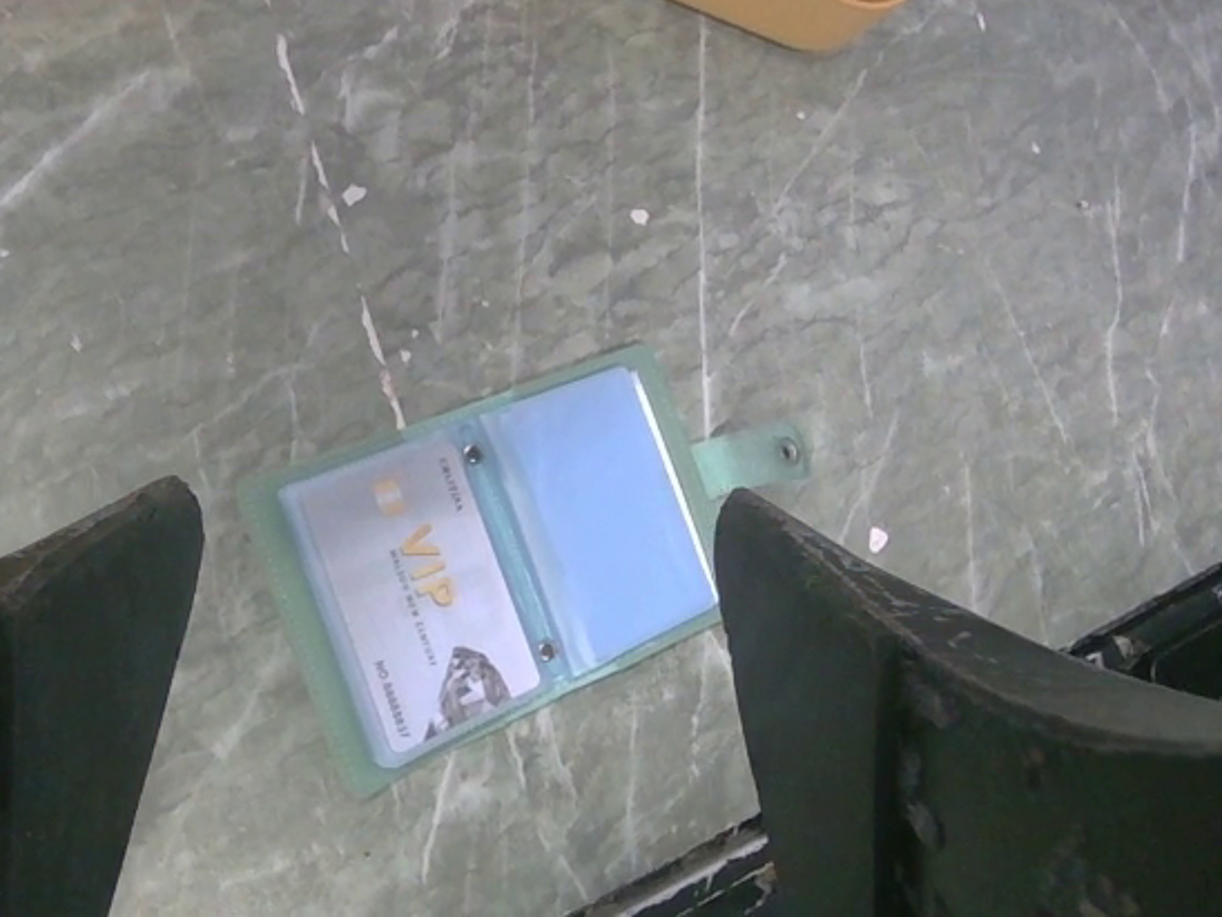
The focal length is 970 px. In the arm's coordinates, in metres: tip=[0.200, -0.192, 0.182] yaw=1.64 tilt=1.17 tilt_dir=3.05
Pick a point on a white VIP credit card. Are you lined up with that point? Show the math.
White VIP credit card: at (429, 632)
Going straight down, the gripper lands at: (292, 565)
Error right in the image ≈ 0.044 m
Error up in the image ≈ -0.020 m
Image right, in the arm's axes = (cos(yaw), sin(yaw)) = (cos(1.64), sin(1.64)) = (-0.069, 0.998)
Image up, in the arm's axes = (-sin(yaw), cos(yaw)) = (-0.998, -0.069)
Move = error right × image right + error up × image up = 0.044 × (-0.069, 0.998) + (-0.020) × (-0.998, -0.069) = (0.017, 0.045) m
Goal = tip + move = (0.200, -0.192) + (0.017, 0.045) = (0.217, -0.147) m
Length of the move = √(0.017² + 0.045²) = 0.048 m
Lined up (within 0.02 m)? 0.048 ≥ 0.02, so no
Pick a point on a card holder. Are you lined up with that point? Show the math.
Card holder: at (487, 543)
Going straight down, the gripper lands at: (292, 565)
Error right in the image ≈ 0.063 m
Error up in the image ≈ 0.009 m
Image right, in the arm's axes = (cos(yaw), sin(yaw)) = (cos(1.64), sin(1.64)) = (-0.069, 0.998)
Image up, in the arm's axes = (-sin(yaw), cos(yaw)) = (-0.998, -0.069)
Move = error right × image right + error up × image up = 0.063 × (-0.069, 0.998) + 0.009 × (-0.998, -0.069) = (-0.013, 0.062) m
Goal = tip + move = (0.200, -0.192) + (-0.013, 0.062) = (0.187, -0.130) m
Length of the move = √((-0.013)² + 0.062²) = 0.063 m
Lined up (within 0.02 m)? 0.063 ≥ 0.02, so no
